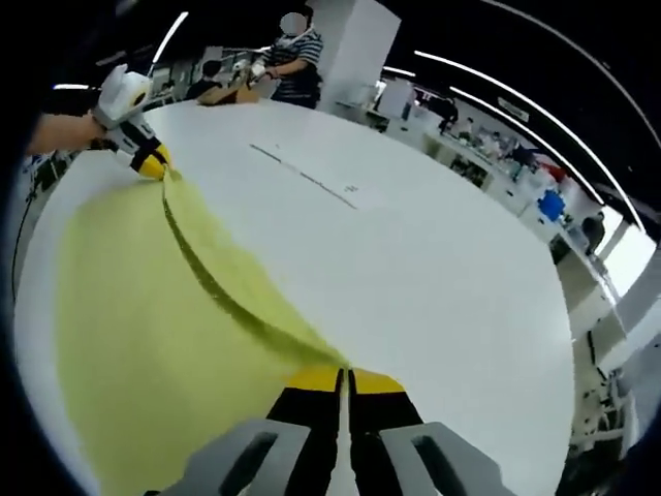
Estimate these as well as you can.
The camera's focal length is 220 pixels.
* **the spot at pixel (364, 392) z distance from camera:** 3.1 inches
* **the spot at pixel (214, 358) z distance from camera:** 4.2 inches
* **the spot at pixel (235, 177) z distance from camera:** 10.4 inches
* **the spot at pixel (385, 346) z distance from camera:** 5.9 inches
* **the spot at pixel (421, 219) z distance from camera:** 11.9 inches
* **the spot at pixel (257, 310) z distance from camera:** 5.2 inches
* **the spot at pixel (232, 159) range from camera:** 11.9 inches
* **Euclidean distance the spot at pixel (235, 177) to the spot at pixel (385, 346):** 11.1 inches
